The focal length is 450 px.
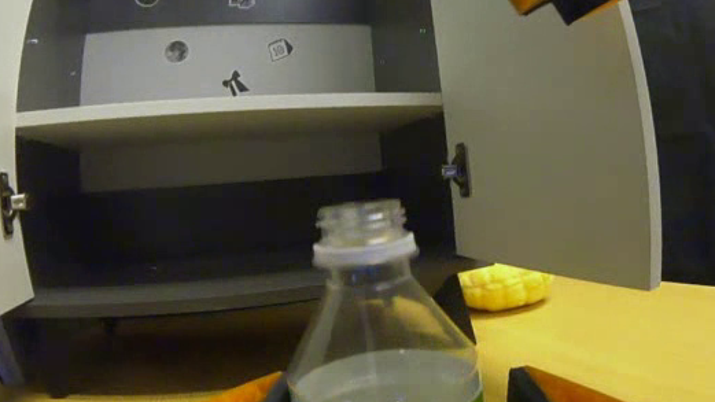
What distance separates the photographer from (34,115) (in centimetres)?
34.6

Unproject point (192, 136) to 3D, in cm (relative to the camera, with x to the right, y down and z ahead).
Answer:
(-22.8, -9.7, 56.9)

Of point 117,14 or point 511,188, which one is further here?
point 117,14

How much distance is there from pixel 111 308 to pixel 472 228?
0.39 metres

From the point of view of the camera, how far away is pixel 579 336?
0.49m

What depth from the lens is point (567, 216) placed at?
324mm

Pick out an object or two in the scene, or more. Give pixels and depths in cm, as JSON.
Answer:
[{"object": "wooden table", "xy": [700, 357], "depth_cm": 35.2}, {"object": "cabinet", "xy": [232, 28], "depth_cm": 66.4}]

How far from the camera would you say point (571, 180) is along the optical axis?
1.032ft

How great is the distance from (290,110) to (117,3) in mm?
472

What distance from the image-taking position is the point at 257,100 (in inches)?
16.31

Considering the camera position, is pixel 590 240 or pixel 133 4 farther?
pixel 133 4

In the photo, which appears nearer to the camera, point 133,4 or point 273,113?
point 273,113

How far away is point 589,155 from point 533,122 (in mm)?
71

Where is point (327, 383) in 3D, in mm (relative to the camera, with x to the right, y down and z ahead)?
(-10, 61, 118)

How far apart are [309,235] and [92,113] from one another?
421mm

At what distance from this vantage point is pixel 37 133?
385mm

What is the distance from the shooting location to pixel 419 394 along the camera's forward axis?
0.11 m

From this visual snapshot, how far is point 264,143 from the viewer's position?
26.81 inches
